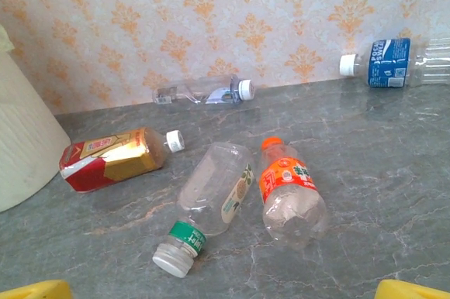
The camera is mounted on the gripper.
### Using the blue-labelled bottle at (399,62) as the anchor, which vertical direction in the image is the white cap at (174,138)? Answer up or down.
down

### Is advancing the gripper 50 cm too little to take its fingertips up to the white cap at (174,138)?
no

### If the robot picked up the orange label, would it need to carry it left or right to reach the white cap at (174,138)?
left

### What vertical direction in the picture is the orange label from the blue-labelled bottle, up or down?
down

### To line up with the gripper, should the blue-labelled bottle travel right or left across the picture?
left

